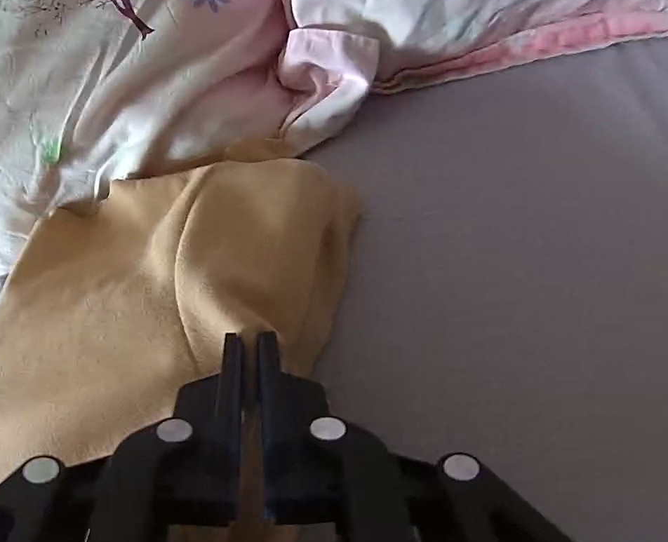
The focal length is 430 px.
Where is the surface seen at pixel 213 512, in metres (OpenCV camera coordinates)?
(-0.019, 0.042, 0.063)

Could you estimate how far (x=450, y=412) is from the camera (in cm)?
13.2

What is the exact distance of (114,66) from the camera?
18.2 centimetres

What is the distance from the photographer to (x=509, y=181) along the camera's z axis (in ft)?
0.542

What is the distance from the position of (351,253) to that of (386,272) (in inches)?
0.77

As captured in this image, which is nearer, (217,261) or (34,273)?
(217,261)

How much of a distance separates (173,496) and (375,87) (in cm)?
21.3

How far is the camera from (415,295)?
0.159m

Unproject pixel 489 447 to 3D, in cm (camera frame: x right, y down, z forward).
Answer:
(5.0, 5.5, 12.1)

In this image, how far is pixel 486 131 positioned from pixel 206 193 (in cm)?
12.7

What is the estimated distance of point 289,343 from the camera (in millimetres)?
139

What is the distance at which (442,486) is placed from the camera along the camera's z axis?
6.9 centimetres

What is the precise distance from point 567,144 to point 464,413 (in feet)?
0.384

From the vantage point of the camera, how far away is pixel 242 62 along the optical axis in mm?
203

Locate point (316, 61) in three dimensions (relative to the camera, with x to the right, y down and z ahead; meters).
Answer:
(-0.005, -0.100, 0.190)

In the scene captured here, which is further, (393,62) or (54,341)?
(393,62)

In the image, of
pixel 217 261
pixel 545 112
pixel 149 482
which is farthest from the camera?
pixel 545 112

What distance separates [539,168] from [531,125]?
0.026 meters

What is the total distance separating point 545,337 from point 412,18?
14.2 cm

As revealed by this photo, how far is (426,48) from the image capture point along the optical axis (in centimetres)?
18.5

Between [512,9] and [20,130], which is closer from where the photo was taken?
[512,9]

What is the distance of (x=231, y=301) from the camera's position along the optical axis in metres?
0.129

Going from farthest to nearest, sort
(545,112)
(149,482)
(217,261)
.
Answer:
(545,112), (217,261), (149,482)
